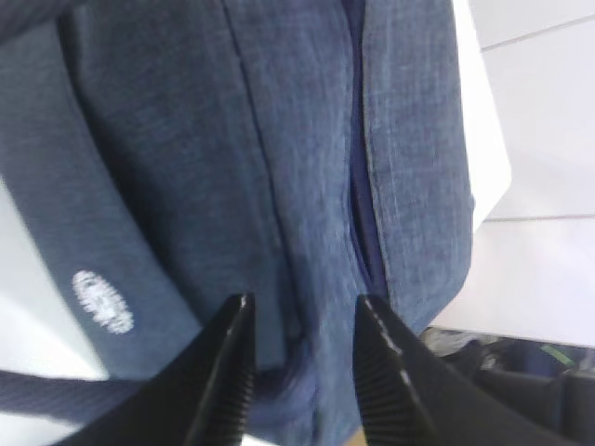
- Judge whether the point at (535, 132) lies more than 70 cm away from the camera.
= no
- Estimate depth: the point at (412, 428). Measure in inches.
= 2.8
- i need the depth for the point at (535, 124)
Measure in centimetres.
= 54.2
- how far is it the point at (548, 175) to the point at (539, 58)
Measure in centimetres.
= 14.4
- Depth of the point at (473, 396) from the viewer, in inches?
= 2.9
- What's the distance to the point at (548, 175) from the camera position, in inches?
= 22.2
